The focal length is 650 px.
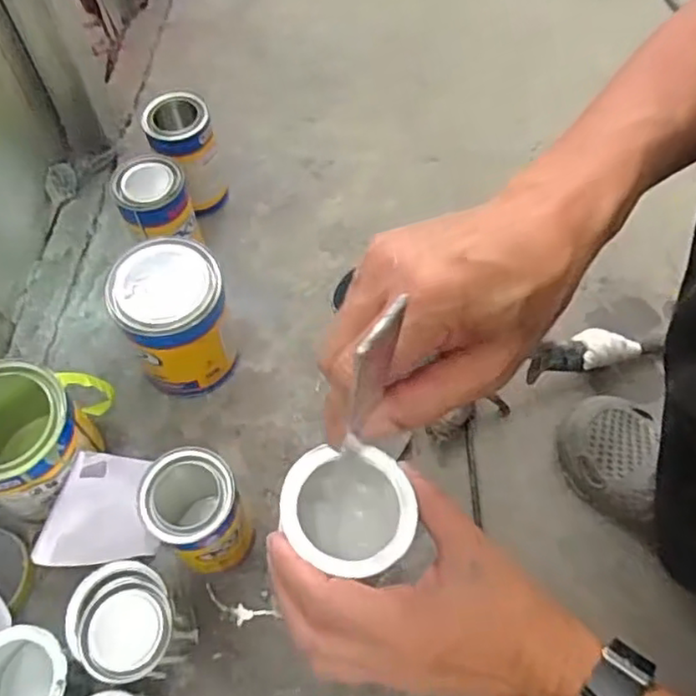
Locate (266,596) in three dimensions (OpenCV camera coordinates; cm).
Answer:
(-7.4, 22.0, 58.1)

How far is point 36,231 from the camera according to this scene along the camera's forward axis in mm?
770

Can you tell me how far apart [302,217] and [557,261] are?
0.559 meters

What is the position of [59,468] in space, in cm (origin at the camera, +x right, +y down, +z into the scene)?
(-24.1, 10.0, 53.7)

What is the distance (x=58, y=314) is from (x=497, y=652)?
0.588 meters

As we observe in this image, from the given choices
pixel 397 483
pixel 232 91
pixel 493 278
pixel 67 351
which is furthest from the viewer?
pixel 232 91

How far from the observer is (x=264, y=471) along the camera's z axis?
0.630 m

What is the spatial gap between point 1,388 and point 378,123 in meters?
0.573

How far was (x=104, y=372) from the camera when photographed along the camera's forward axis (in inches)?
26.88

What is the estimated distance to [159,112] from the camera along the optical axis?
0.688m

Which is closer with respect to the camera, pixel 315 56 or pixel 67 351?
pixel 67 351

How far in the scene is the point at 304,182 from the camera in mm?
817

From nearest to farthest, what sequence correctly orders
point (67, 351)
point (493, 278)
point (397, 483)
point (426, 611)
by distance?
point (493, 278) → point (426, 611) → point (397, 483) → point (67, 351)

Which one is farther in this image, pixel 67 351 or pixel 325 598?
pixel 67 351

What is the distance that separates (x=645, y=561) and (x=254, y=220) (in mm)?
544

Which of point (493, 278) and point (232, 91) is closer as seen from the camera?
point (493, 278)

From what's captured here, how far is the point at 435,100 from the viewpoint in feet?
2.951

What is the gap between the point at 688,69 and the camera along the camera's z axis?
0.307 metres

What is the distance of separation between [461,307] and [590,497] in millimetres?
446

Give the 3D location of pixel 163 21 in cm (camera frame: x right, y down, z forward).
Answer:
(-27.1, -47.8, 93.5)

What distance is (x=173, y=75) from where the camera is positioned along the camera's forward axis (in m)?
0.873

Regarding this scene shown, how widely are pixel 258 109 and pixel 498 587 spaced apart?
2.358 ft

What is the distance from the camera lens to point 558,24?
960 millimetres
